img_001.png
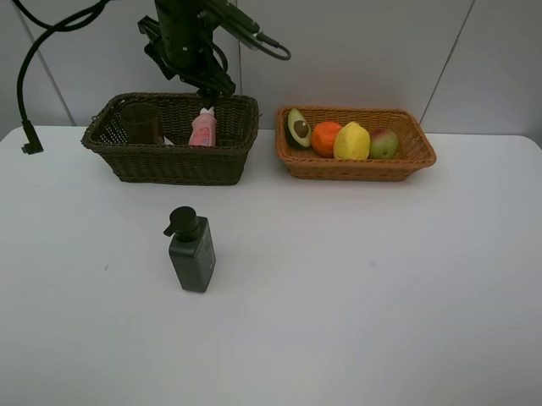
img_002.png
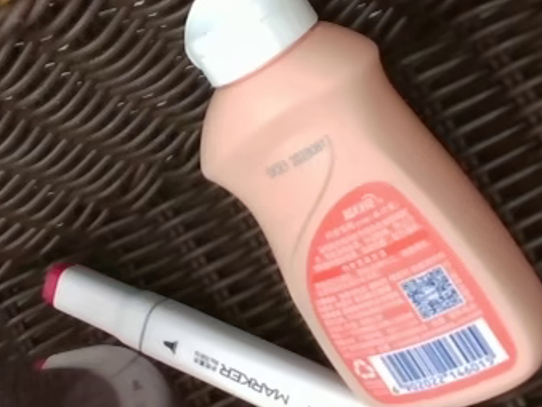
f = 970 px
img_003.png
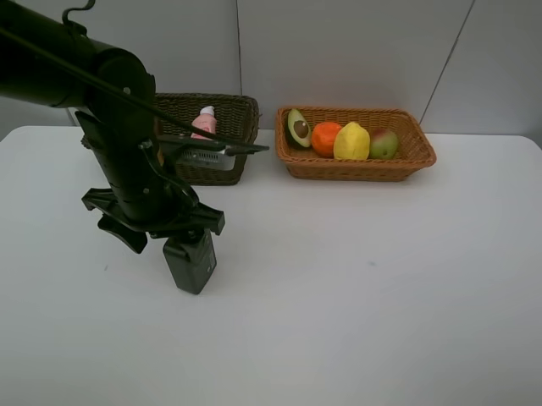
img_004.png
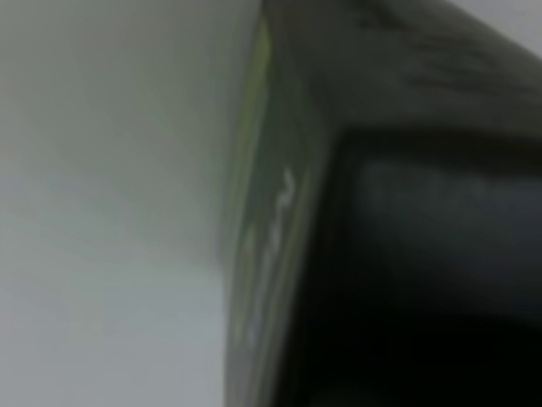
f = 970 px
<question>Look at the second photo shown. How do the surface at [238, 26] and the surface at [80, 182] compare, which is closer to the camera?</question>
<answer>surface at [238, 26]</answer>
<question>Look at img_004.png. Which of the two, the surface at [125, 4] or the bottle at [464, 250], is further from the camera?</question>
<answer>surface at [125, 4]</answer>
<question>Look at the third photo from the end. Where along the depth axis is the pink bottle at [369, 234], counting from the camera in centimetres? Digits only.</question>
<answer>22.3</answer>
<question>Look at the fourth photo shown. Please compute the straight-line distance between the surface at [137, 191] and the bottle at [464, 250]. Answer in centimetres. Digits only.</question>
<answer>10.8</answer>
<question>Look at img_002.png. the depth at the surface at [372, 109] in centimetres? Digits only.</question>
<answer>21.7</answer>
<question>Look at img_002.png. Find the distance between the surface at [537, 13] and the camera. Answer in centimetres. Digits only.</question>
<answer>25.8</answer>
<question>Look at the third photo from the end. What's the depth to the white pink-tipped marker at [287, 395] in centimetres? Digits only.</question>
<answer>26.7</answer>
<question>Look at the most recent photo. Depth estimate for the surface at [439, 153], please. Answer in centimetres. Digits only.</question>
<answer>8.8</answer>
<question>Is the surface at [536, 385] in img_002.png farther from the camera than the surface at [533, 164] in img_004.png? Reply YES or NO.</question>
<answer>YES</answer>
